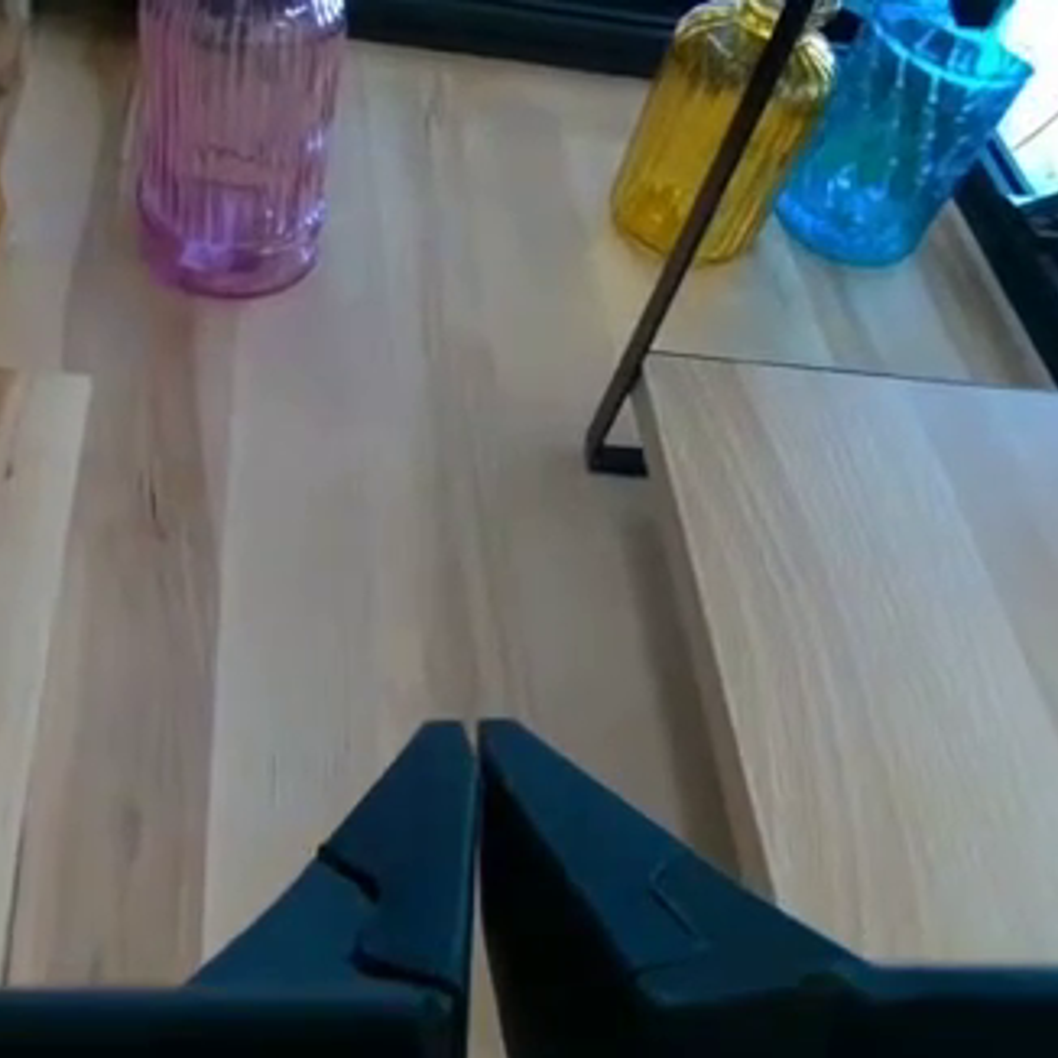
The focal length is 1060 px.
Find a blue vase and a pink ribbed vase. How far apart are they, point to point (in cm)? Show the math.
Blue vase: at (929, 82), depth ≈ 37.8 cm
Pink ribbed vase: at (238, 53), depth ≈ 30.3 cm
Offset across the image ≈ 24.1 cm
Depth offset = 37.8 − 30.3 = 7.5 cm
Total distance = √(offset across the image² + depth offset²) = √(24.1² + 7.5²) = 25.2 cm
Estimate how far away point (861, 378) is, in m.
0.32
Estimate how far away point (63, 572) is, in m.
0.29
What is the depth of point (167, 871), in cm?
25.0
